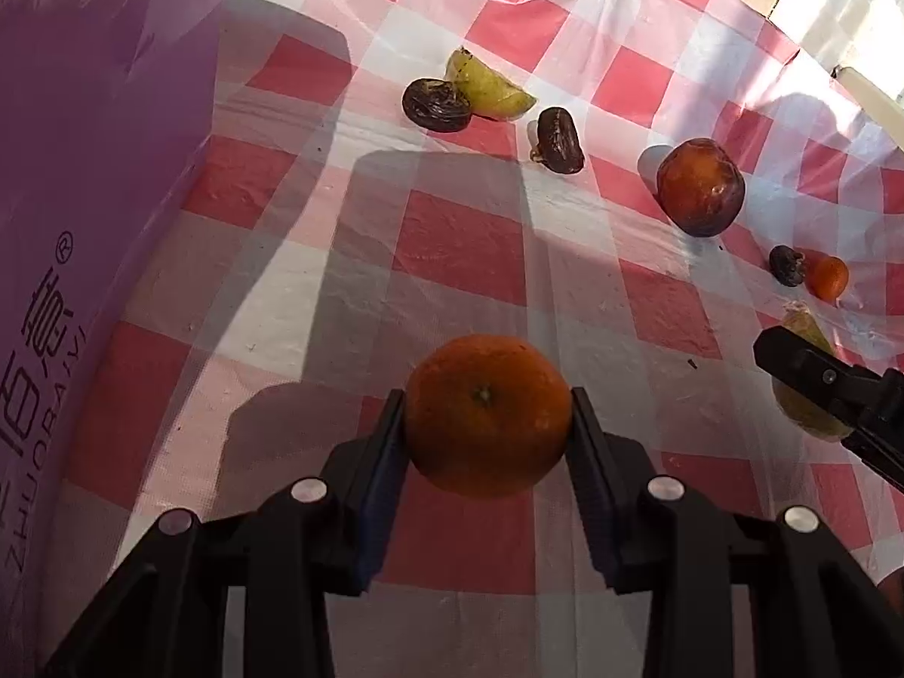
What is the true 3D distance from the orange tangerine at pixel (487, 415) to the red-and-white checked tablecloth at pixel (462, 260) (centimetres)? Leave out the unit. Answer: 10.6
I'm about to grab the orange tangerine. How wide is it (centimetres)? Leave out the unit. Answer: 3.7
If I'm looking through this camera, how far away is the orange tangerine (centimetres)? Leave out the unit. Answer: 9.5
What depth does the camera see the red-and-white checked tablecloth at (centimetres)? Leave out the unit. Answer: 19.3
